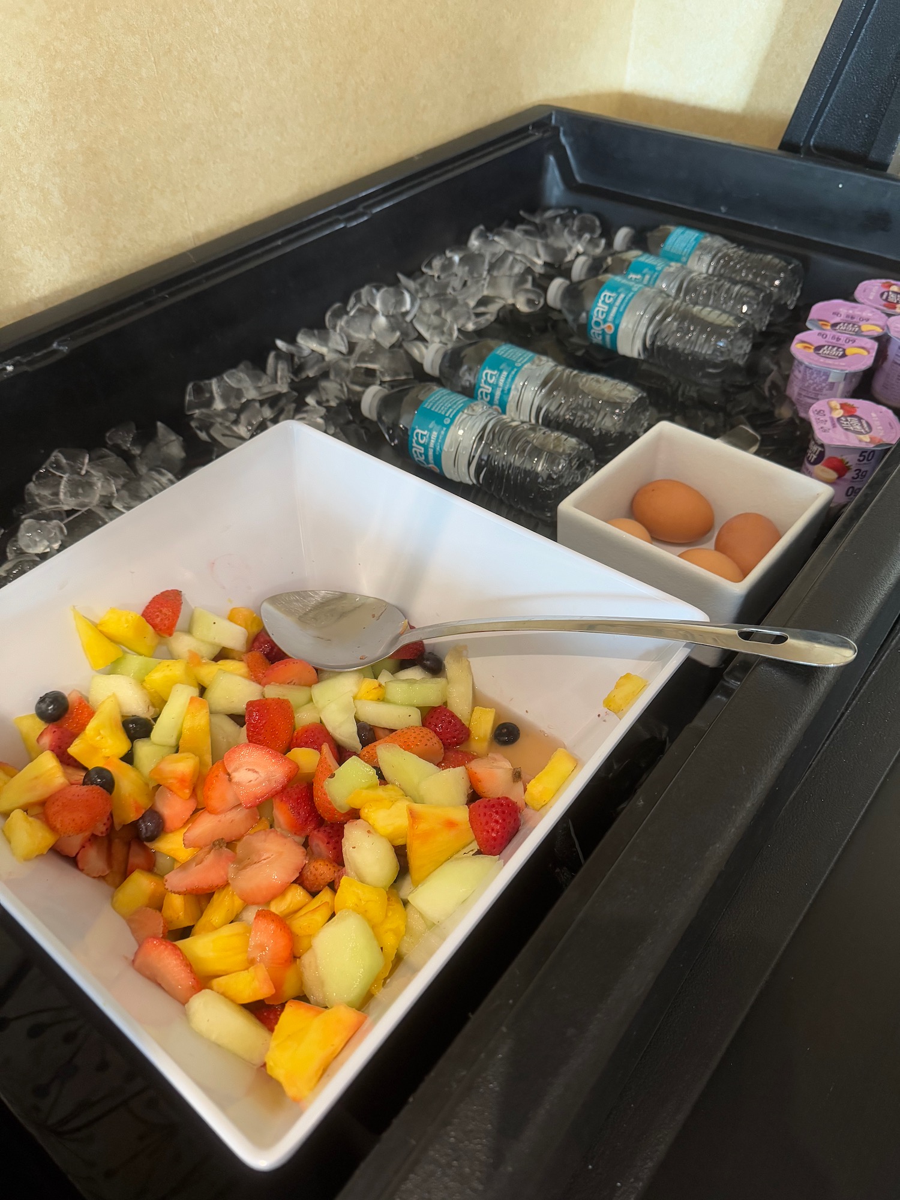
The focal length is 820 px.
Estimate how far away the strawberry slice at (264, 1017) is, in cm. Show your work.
Endpoints: (247, 1009), (283, 1009)
Real size ≈ 2.3 cm
Apparent size = 283 − 247 = 36 px
Distance = focal length × real size / apparent size = 820 × 2.3 / 36 = 52.4 cm
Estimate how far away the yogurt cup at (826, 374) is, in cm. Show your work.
Endpoints: (789, 349), (877, 349)
Real size ≈ 10.4 cm
Apparent size = 877 − 789 = 88 px
Distance = focal length × real size / apparent size = 820 × 10.4 / 88 = 96.9 cm
